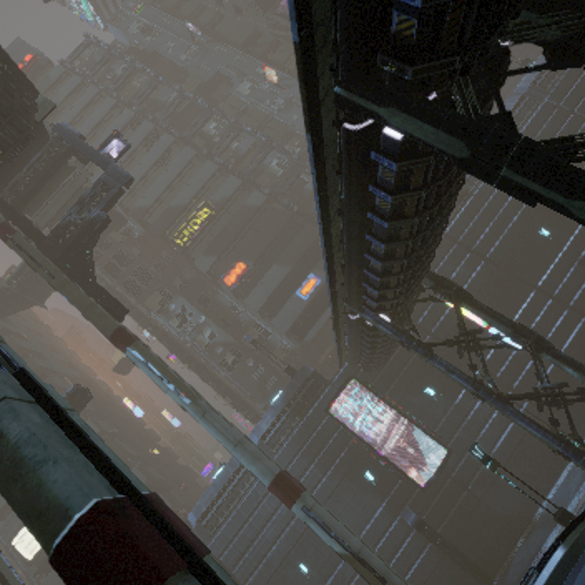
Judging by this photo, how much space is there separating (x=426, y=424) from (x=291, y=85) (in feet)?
124

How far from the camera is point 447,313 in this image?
3466 cm

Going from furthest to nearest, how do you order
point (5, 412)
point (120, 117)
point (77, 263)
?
point (120, 117)
point (77, 263)
point (5, 412)

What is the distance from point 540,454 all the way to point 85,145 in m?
30.0

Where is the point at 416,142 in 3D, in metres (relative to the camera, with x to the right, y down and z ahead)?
(2.12, -2.69, 9.64)

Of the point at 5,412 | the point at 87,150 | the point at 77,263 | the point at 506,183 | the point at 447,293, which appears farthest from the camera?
the point at 87,150

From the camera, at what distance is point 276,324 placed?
149ft

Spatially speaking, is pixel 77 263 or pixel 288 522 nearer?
pixel 77 263

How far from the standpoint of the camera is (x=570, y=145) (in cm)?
784

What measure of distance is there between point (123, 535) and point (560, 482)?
30.4m

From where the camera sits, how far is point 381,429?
3331 cm

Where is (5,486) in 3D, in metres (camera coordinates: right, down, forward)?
(-3.33, 2.23, 5.94)

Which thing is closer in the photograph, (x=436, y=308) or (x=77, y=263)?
(x=77, y=263)

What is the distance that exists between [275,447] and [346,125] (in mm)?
27312

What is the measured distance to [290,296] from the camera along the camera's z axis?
46.3 meters

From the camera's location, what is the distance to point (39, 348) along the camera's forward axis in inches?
2112

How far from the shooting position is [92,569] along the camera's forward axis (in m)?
5.56

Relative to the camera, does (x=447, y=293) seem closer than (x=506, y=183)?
No

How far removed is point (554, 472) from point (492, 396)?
14.9m

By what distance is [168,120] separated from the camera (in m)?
56.0

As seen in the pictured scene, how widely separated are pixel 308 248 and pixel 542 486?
23.7 m

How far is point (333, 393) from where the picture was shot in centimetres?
3388

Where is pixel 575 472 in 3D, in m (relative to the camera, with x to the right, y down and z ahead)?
(13.66, 8.70, 30.23)
